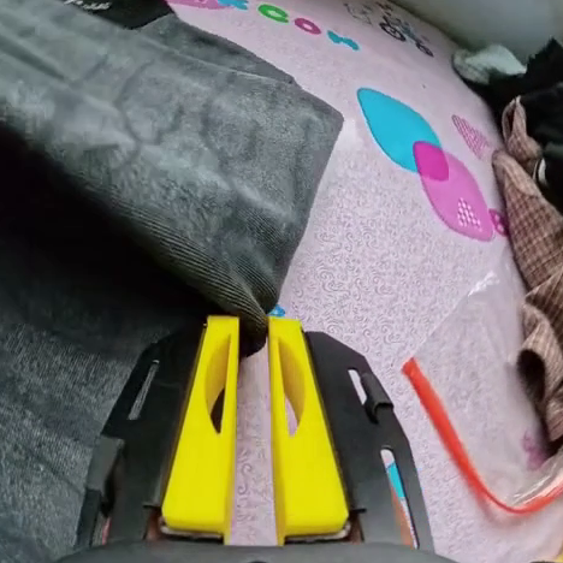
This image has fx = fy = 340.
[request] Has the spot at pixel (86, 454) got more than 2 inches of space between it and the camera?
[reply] Yes
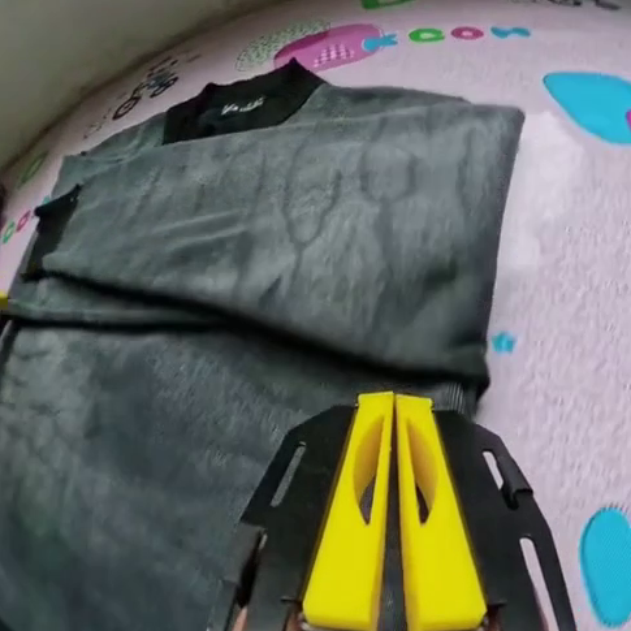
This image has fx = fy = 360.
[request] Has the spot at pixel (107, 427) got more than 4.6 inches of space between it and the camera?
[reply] Yes
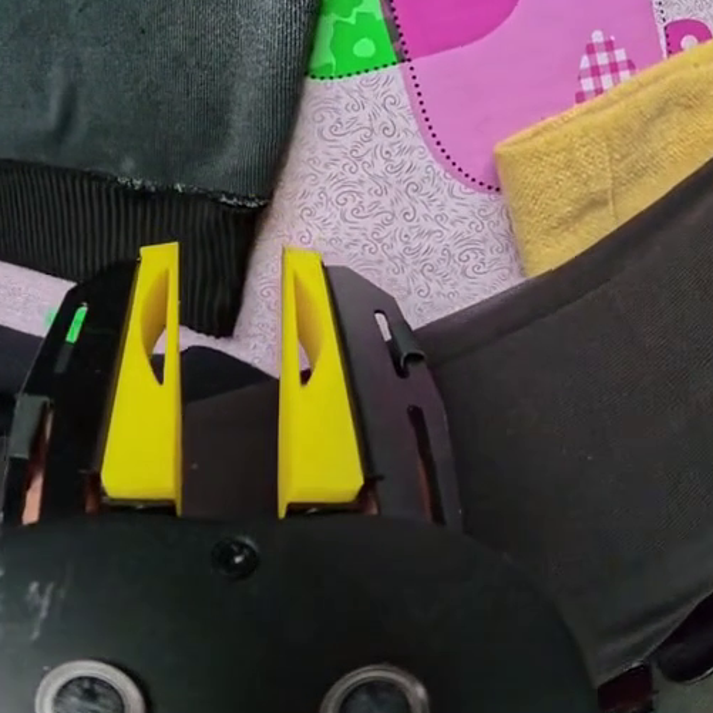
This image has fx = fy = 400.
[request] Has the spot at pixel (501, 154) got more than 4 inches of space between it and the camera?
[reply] Yes
